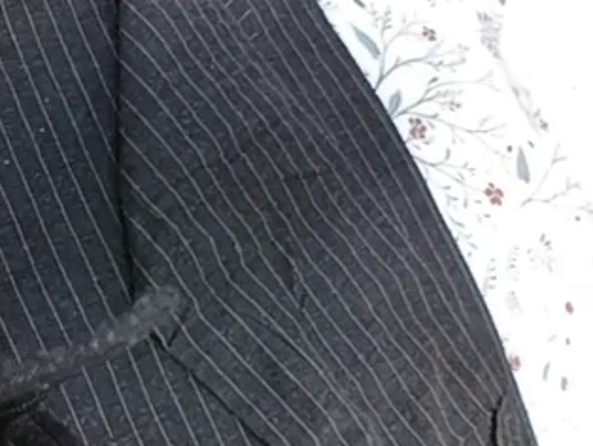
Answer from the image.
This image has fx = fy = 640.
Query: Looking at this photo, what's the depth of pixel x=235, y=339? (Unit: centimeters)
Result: 29.5 cm.
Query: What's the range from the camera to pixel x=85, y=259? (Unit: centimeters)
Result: 27.1 cm.
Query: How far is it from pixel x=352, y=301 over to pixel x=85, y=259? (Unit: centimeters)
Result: 14.0 cm.
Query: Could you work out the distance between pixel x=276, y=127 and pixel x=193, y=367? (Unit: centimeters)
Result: 13.2 cm.
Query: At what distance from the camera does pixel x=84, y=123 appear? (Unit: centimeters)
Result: 29.0 cm.
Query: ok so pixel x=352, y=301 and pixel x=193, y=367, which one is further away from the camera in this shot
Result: Pixel x=352, y=301.
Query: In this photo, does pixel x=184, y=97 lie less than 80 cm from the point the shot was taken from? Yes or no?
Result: Yes.
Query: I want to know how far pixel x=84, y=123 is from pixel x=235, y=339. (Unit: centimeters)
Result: 12.4 cm.
